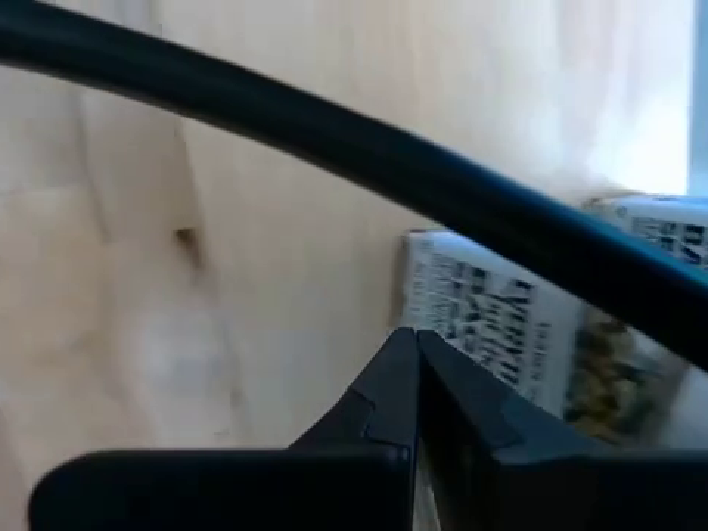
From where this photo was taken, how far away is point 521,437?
Its depth is about 5.9 cm.
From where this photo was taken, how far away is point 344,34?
Its depth is about 13.6 cm.
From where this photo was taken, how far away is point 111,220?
Its depth is about 16.7 cm.
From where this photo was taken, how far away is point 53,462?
Its depth is about 17.7 cm.
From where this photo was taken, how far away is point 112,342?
Its depth is about 17.6 cm.
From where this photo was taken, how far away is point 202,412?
Its depth is about 19.5 cm.
